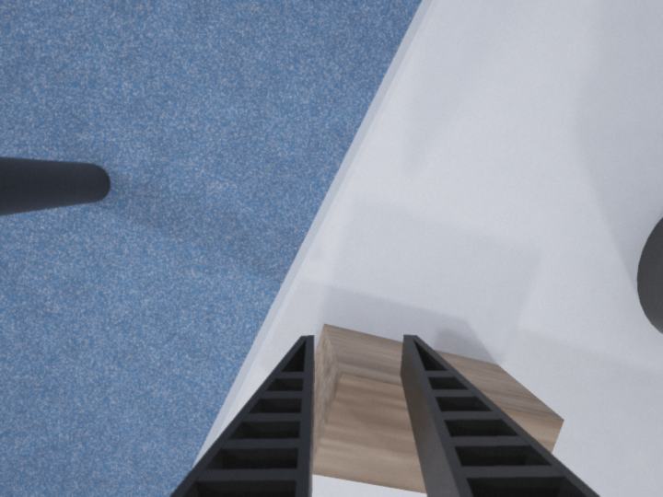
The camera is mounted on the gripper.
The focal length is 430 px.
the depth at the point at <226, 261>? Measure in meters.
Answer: Somewhere near 1.066 m.
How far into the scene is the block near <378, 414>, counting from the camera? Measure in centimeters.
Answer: Around 13.3 cm.
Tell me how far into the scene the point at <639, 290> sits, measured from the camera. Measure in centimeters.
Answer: That's 18.7 cm.
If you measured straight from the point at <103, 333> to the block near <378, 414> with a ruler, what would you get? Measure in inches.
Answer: 43.1 in or so.
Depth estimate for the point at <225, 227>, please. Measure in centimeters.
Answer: It's about 105.2 cm away.
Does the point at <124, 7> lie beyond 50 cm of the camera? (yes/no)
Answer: yes
